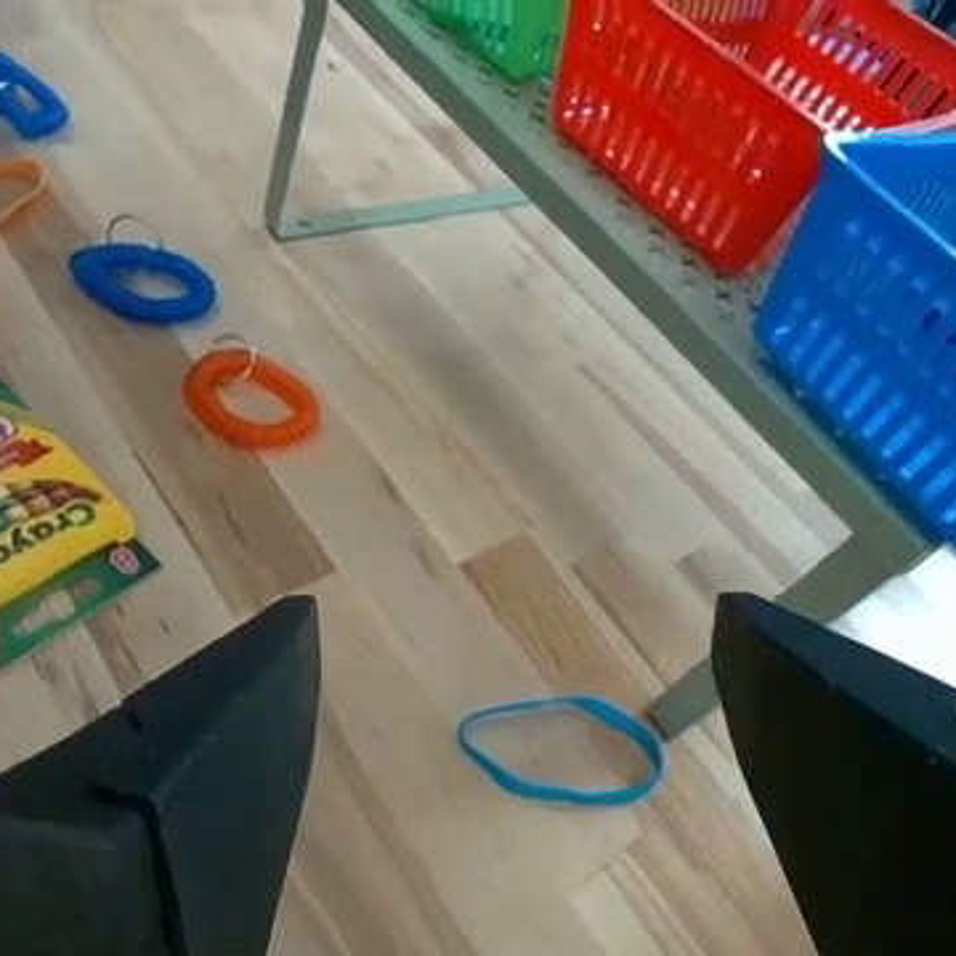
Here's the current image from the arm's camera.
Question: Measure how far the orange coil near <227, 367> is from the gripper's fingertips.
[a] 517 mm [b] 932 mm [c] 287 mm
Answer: c

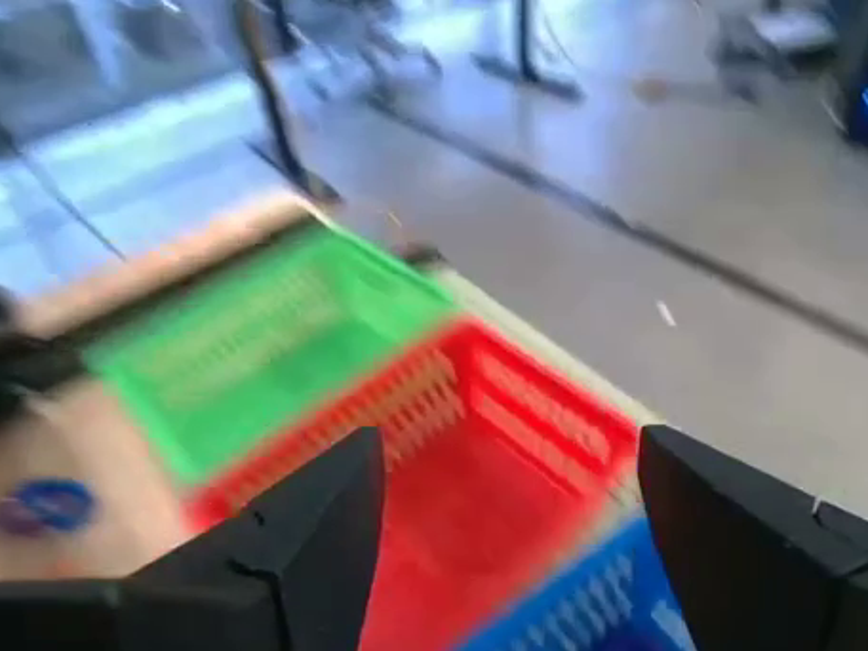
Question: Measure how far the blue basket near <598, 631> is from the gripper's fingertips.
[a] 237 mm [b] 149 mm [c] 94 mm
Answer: b

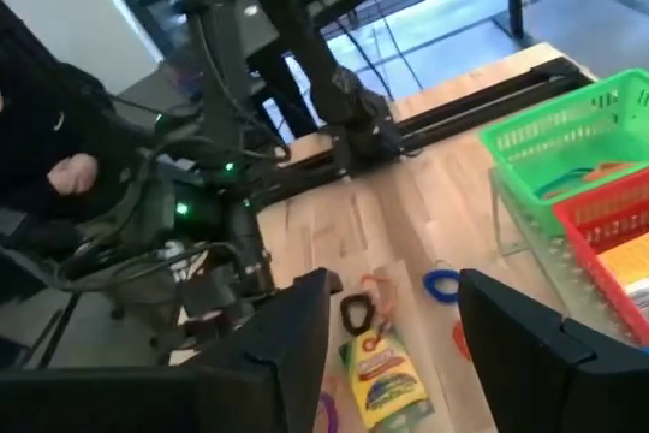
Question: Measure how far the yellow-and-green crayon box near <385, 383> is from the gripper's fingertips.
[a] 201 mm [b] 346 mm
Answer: b

